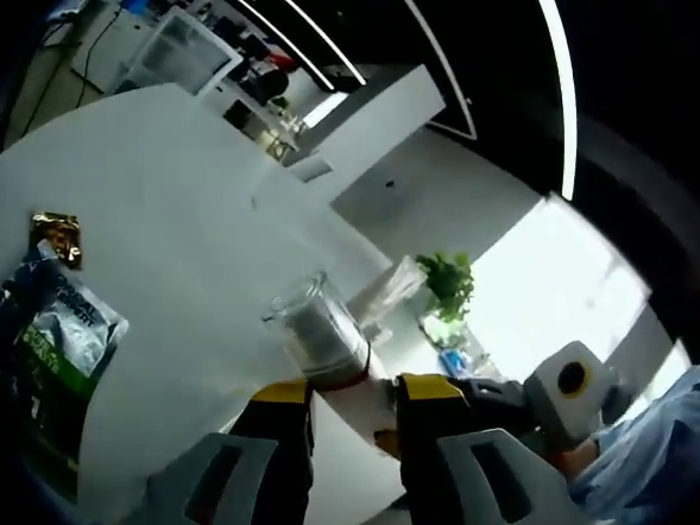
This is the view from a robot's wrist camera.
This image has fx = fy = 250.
How far into the scene is the surface at (458, 271), counting from the camera?
Answer: About 1.12 m
The surface at (458, 271) and the surface at (414, 225): distance?
Answer: About 2.04 m
Find the depth of the surface at (379, 143).
Answer: About 2.89 m
Give the depth of the surface at (523, 404) relative to the camera.
Answer: About 0.13 m
Range to the surface at (355, 212)?
Answer: About 3.68 m
Quick one: the surface at (414, 225) nearer the lens than the surface at (313, 62)? (Y/N)
Answer: Y
Tell me the distance between the camera and the surface at (156, 188).
Answer: About 0.27 m
